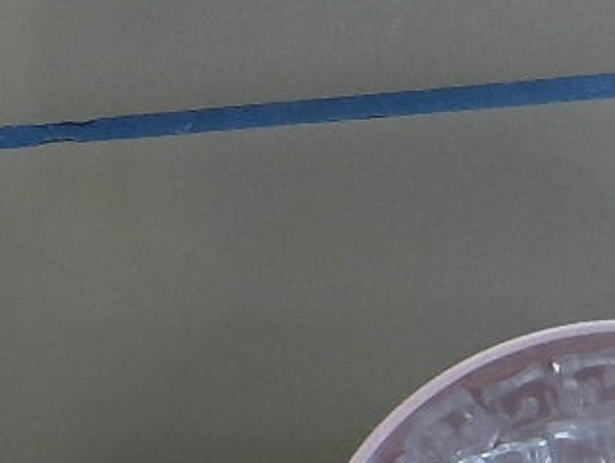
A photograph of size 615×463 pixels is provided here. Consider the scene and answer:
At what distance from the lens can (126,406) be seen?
37.1cm

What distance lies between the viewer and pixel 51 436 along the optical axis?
37.2cm

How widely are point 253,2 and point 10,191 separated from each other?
5.23 inches

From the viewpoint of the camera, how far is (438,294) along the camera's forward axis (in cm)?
36.7

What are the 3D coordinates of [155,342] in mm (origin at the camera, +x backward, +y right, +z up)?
(-372, -63, -46)

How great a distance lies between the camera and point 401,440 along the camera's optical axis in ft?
1.037

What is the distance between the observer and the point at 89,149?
376 millimetres

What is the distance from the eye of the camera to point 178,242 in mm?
373

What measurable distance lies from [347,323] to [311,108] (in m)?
0.090

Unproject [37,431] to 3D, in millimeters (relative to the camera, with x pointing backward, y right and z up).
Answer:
(-372, -113, -83)

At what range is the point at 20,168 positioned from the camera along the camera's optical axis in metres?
0.377

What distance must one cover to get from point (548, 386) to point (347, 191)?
0.357ft

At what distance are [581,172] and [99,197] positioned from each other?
19.8 centimetres

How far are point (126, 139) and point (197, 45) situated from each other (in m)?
0.051

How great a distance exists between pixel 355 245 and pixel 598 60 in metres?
0.124

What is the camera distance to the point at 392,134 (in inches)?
14.61

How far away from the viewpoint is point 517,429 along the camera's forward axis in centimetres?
31.6

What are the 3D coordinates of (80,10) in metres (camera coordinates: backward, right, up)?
(-0.378, -0.099, 0.097)
